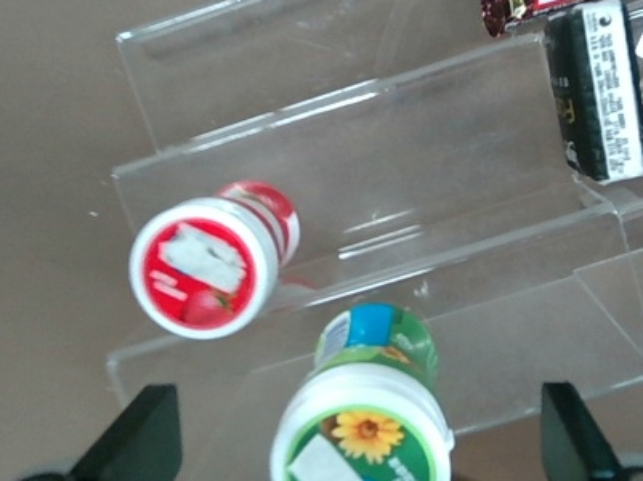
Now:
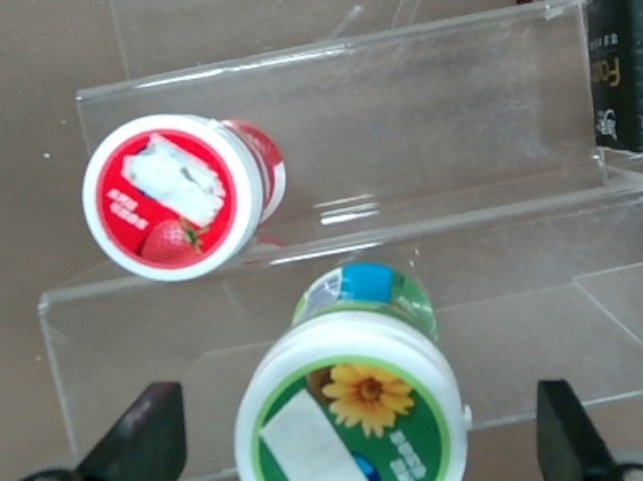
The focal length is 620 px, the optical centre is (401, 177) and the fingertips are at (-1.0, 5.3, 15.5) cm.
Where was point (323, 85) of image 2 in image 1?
[321, 140]
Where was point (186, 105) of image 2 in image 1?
[206, 171]
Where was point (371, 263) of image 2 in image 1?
[376, 303]
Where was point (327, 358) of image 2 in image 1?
[333, 408]
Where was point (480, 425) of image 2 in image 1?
[484, 426]
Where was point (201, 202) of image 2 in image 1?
[227, 274]
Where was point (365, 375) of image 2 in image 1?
[363, 418]
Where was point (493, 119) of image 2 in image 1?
[474, 152]
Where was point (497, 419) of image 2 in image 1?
[498, 419]
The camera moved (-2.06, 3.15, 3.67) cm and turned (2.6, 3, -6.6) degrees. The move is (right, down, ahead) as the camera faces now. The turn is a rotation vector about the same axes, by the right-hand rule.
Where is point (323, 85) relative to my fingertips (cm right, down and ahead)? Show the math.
In image 1: (321, 140)
Lens distortion: small
Corrected for the turn = (321, 140) rotated by (-2.6, -3, 6.6) degrees = (291, 157)
Disparity in y = 157 - 85 = 72 px
Pixels from centre = 157 - 177 = -20 px
Depth = (focal length · move down - pixels from centre · move ahead) / disparity = (620 · 3.15 - (-20) · 3.67) / 72 = (1953 - (-73.4)) / 72 = 2026.4 / 72 = 28.1 cm
Right of the camera = (x - centre x) · depth / focal length = (323 - 401) · 28.1 / 620 = -3.5 cm
Down from the camera = (y - centre y) · depth / focal length = (85 - 177) · 28.1 / 620 = -4.2 cm
Offset = (right, down, depth) - fingertips = (-3.5, -4.2, 28.1) - (-1.0, 5.3, 15.5) = (-2.5, -9.5, 12.6) cm
If I closed now, would that point be between the fingertips? no
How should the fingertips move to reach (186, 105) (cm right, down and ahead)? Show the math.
In image 1: (206, 171)
Lens distortion: small
Corrected for the turn = (206, 171) rotated by (-2.6, -3, 6.6) degrees = (170, 175)
Disparity in y = 175 - 105 = 70 px
Pixels from centre = 175 - 177 = -2 px
Depth = (focal length · move down - pixels from centre · move ahead) / disparity = (620 · 3.15 - (-2) · 3.67) / 70 = (1953 - (-7.34)) / 70 = 1960.34 / 70 = 28.0 cm
Right of the camera = (x - centre x) · depth / focal length = (186 - 401) · 28.0 / 620 = -9.7 cm
Down from the camera = (y - centre y) · depth / focal length = (105 - 177) · 28.0 / 620 = -3.3 cm
Offset = (right, down, depth) - fingertips = (-9.7, -3.3, 28.0) - (-1.0, 5.3, 15.5) = (-8.7, -8.6, 12.5) cm
If I closed now, would that point be between the fingertips? no
